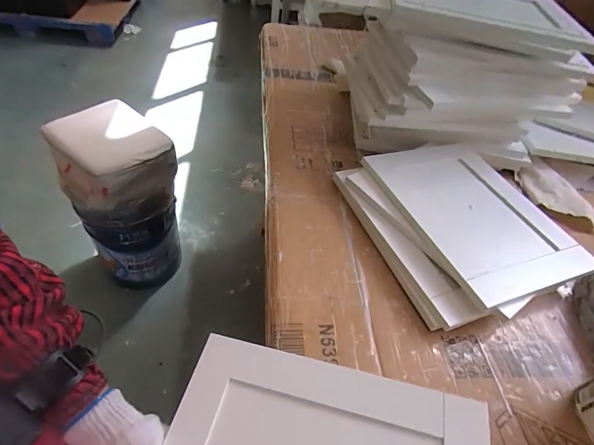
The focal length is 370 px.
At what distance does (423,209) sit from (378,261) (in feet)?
0.395

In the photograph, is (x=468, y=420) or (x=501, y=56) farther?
(x=501, y=56)

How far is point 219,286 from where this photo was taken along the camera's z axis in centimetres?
134.4

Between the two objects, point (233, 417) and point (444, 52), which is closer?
point (233, 417)

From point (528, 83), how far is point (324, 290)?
0.424m

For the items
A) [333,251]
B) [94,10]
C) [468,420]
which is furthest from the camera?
[94,10]

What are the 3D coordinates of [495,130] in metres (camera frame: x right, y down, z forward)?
(0.329, -0.153, 0.624)

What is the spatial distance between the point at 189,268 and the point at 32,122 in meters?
1.102

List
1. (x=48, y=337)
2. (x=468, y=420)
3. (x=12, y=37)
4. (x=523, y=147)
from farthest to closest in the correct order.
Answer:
(x=12, y=37) > (x=523, y=147) > (x=468, y=420) > (x=48, y=337)

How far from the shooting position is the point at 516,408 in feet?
1.337

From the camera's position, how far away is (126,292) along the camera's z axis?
1254mm

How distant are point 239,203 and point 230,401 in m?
1.247

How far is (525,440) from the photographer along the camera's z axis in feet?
1.265

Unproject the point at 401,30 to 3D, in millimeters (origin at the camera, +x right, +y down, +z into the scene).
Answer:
(148, -275, 531)

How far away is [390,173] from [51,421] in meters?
0.526

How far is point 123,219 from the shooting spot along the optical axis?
0.983 meters

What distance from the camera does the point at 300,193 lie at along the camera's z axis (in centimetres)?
58.7

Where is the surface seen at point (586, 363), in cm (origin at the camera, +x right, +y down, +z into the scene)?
(34.5, 16.9, 45.4)

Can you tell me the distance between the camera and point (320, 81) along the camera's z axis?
843 millimetres

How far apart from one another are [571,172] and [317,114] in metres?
0.483

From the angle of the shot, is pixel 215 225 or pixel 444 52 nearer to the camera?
pixel 444 52

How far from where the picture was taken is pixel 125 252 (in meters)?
1.098

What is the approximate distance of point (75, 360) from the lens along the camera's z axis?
0.334 m
